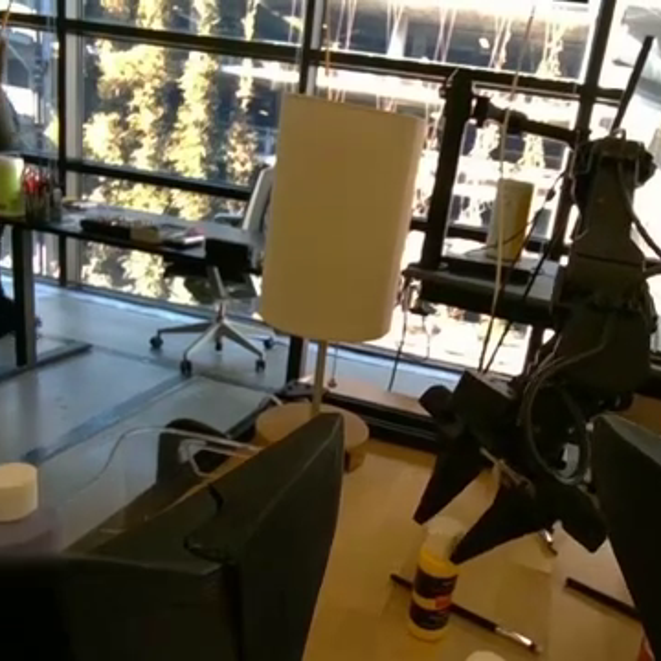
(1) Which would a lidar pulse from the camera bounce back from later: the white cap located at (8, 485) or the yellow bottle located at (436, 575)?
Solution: The yellow bottle
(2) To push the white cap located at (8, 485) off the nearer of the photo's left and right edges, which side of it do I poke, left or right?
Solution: Right
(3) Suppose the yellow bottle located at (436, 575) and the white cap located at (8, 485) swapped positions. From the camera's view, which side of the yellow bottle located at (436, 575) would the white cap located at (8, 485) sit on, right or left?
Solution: Right
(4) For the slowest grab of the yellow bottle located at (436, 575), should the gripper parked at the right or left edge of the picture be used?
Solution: Left
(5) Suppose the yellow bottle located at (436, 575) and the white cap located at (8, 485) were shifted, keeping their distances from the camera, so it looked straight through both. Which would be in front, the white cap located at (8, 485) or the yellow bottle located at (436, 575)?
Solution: The white cap
